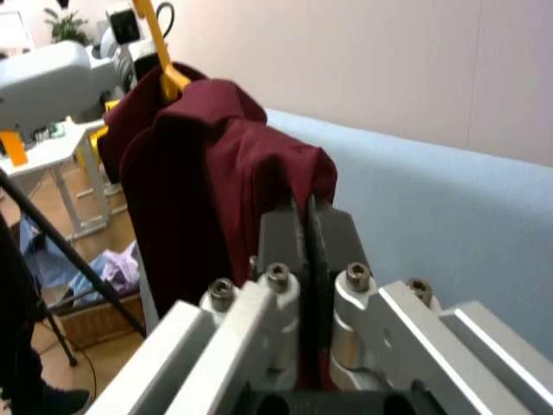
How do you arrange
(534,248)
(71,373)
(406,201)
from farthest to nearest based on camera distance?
1. (71,373)
2. (406,201)
3. (534,248)

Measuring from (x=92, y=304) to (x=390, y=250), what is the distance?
147.7 cm

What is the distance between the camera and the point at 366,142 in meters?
0.81

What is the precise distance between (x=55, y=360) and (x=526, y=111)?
2.03 metres

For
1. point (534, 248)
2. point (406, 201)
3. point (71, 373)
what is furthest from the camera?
point (71, 373)

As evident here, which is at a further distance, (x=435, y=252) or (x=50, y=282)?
(x=50, y=282)

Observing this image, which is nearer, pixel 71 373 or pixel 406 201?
pixel 406 201

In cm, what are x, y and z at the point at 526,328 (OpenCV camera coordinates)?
(44.5, 15.7, 48.8)

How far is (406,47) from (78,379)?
174.4 centimetres

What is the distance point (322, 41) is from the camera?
3.041 feet

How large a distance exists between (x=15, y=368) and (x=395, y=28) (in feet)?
4.84

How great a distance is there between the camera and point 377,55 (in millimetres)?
773

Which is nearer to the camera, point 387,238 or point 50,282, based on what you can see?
point 387,238

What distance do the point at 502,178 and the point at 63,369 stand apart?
1.88 m

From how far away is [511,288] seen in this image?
0.50 m

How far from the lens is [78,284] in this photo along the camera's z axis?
152.8cm

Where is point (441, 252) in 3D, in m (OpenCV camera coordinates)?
(0.371, 0.073, 0.613)

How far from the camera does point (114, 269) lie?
1.51 metres

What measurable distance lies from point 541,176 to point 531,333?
0.668 ft

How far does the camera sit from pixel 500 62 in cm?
55.2

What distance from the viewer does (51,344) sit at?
1.56 m

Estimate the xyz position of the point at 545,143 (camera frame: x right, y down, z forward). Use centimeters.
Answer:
(52.0, -9.4, 53.1)

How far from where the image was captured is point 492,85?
1.887ft
